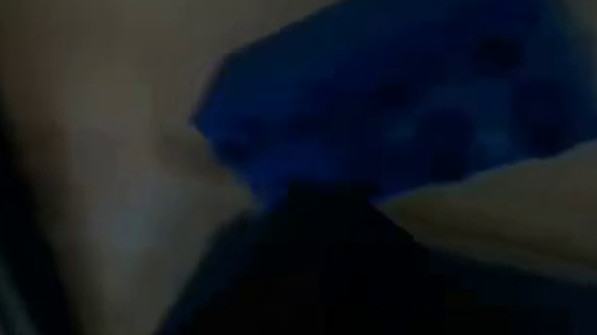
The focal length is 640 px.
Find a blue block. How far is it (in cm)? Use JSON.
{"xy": [424, 85], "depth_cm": 10.2}
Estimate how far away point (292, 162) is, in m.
0.117
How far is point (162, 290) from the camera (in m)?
0.198
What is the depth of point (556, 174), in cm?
13.1
